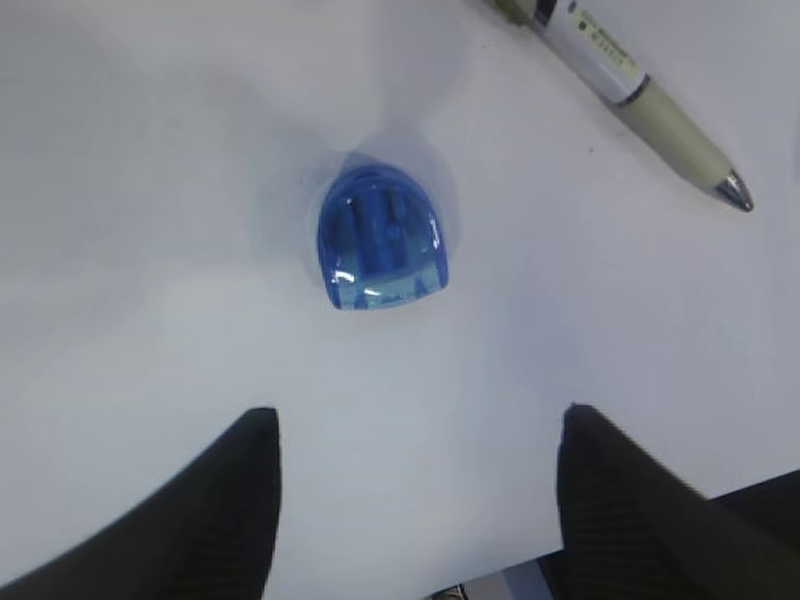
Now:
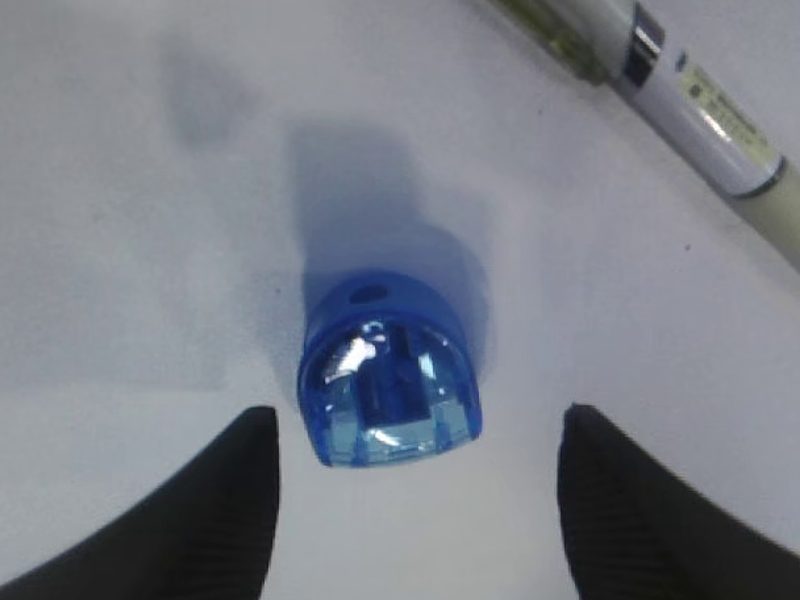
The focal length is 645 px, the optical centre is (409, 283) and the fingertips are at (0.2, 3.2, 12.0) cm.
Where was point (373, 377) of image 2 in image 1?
[370, 234]
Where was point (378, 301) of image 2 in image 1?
[373, 177]
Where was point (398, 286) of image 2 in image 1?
[387, 172]
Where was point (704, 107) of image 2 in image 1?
[589, 37]
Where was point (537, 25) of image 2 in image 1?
out of view
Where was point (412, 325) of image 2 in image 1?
[398, 191]
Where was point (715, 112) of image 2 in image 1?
[596, 40]
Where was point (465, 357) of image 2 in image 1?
[436, 224]
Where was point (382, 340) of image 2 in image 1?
[376, 204]
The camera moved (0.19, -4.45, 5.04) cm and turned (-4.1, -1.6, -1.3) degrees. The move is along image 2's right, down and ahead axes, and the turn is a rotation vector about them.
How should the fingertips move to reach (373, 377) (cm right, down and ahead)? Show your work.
Same point in image 1: (370, 234)
Lens distortion: small
Corrected for the turn = (370, 234) rotated by (4.1, 1.6, 1.3) degrees = (389, 187)
Shift in y = 187 - 377 = -190 px
Pixels from centre = 187 - 283 = -96 px
Depth = (focal length * move down - pixels from centre * move ahead) / shift = (645 * (-4.45) - (-96) * 5.04) / (-190) = (-2870.25 - (-483.84)) / (-190) = -2386.41 / (-190) = 12.6 cm
Right of the camera = (x - centre x) * depth / focal length = (373 - 409) * 12.6 / 645 = -0.7 cm
Down from the camera = (y - centre y) * depth / focal length = (377 - 283) * 12.6 / 645 = 1.8 cm
From the fingertips = (right, down, depth) - fingertips = (-0.7, 1.8, 12.6) - (0.2, 3.2, 12.0) = (-0.9, -1.4, 0.6) cm
Would closing now pinch that exact spot? maybe
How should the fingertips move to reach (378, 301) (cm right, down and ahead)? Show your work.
Same point in image 1: (373, 177)
Lens distortion: small
Corrected for the turn = (373, 177) rotated by (4.1, 1.6, 1.3) degrees = (394, 128)
Shift in y = 128 - 301 = -173 px
Pixels from centre = 128 - 283 = -155 px
Depth = (focal length * move down - pixels from centre * move ahead) / shift = (645 * (-4.45) - (-155) * 5.04) / (-173) = (-2870.25 - (-781.2)) / (-173) = -2089.05 / (-173) = 12.1 cm
Right of the camera = (x - centre x) * depth / focal length = (378 - 409) * 12.1 / 645 = -0.6 cm
Down from the camera = (y - centre y) * depth / focal length = (301 - 283) * 12.1 / 645 = 0.3 cm
From the fingertips = (right, down, depth) - fingertips = (-0.6, 0.3, 12.1) - (0.2, 3.2, 12.0) = (-0.8, -2.9, 0.1) cm
Would closing now pinch that exact spot? no
